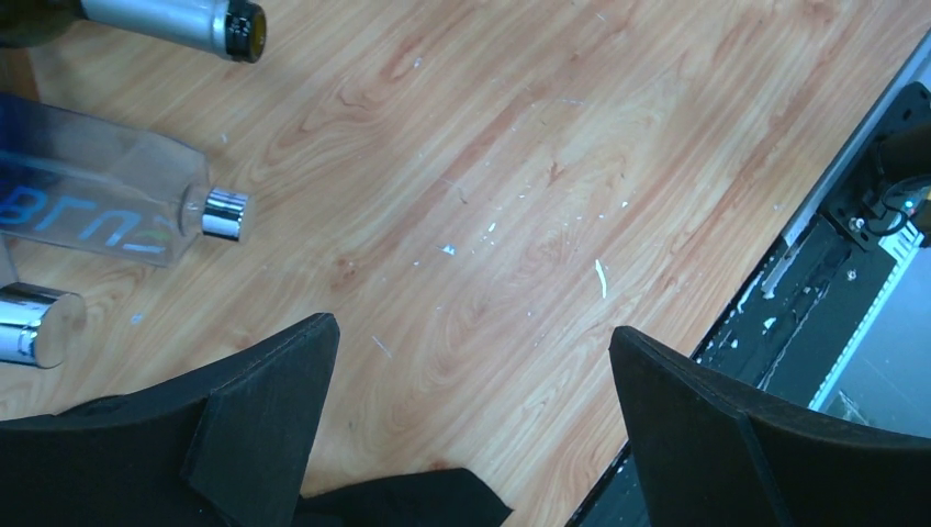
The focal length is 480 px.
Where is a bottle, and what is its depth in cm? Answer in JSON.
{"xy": [108, 192], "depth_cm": 24.9}
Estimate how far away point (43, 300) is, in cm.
19.6
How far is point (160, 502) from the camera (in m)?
0.068
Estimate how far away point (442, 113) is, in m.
0.398
